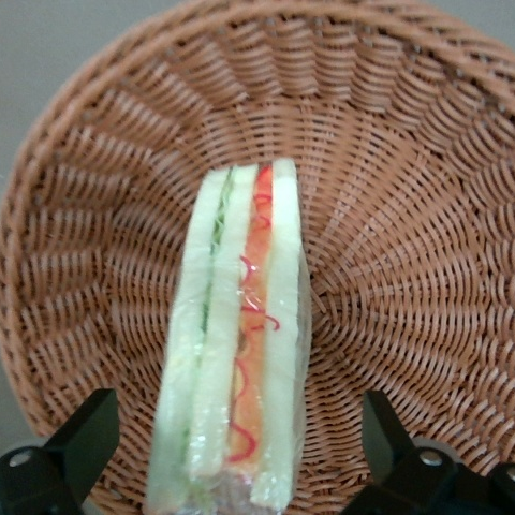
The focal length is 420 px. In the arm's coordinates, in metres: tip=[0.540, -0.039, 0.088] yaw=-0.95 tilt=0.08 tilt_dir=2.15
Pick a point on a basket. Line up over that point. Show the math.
Basket: at (443, 247)
Spot straight below the gripper: (243, 396)
Offset right in the picture ~ 0.098 m
Offset up in the picture ~ 0.049 m
Picture right, in the arm's axes = (cos(yaw), sin(yaw)) = (cos(-0.95), sin(-0.95)) = (0.582, -0.813)
Picture up, in the arm's axes = (-sin(yaw), cos(yaw)) = (0.813, 0.582)
Move = offset right * picture right + offset up * picture up = 0.098 * (0.582, -0.813) + 0.049 * (0.813, 0.582) = (0.097, -0.051) m
Target = tip + move = (0.540, -0.039) + (0.097, -0.051) = (0.637, -0.090) m
Distance to move = sqrt(0.097**2 + (-0.051)**2) = 0.110 m
Lined up before the move (within 0.02 m)? 0.110 >= 0.02, so no
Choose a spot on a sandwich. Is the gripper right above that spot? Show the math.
Sandwich: at (238, 354)
Spot straight below the gripper: (243, 396)
Offset right in the picture ~ 0.000 m
Offset up in the picture ~ 0.021 m
Picture right, in the arm's axes = (cos(yaw), sin(yaw)) = (cos(-0.95), sin(-0.95)) = (0.582, -0.813)
Picture up, in the arm's axes = (-sin(yaw), cos(yaw)) = (0.813, 0.582)
Move = offset right * picture right + offset up * picture up = 0.000 * (0.582, -0.813) + 0.021 * (0.813, 0.582) = (0.017, 0.012) m
Target = tip + move = (0.540, -0.039) + (0.017, 0.012) = (0.557, -0.027) m
Distance to move = sqrt(0.017**2 + 0.012**2) = 0.021 m
Lined up (within 0.02 m)? 0.021 >= 0.02, so no
